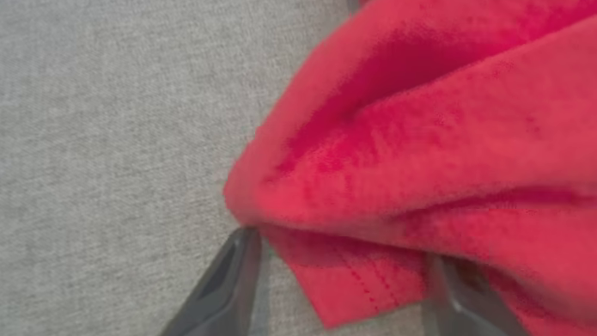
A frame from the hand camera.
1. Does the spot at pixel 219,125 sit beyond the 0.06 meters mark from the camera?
yes
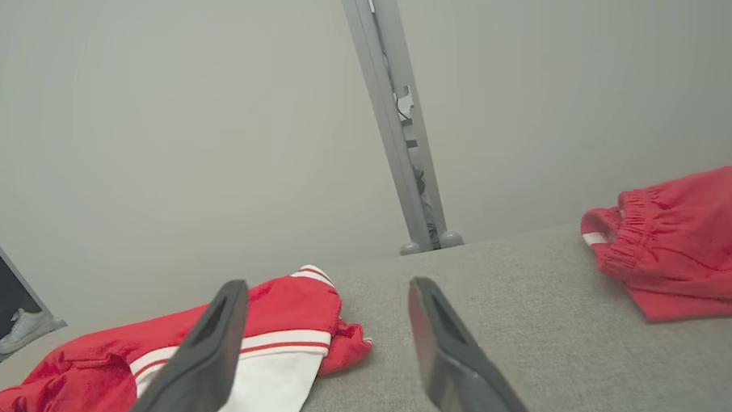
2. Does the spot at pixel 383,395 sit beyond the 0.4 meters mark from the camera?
no
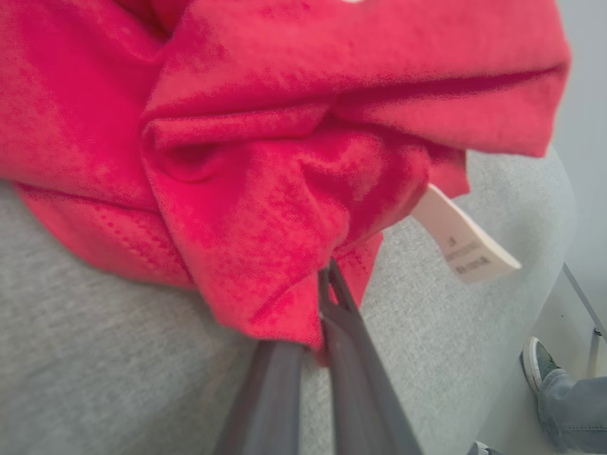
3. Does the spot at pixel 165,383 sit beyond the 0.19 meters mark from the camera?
no
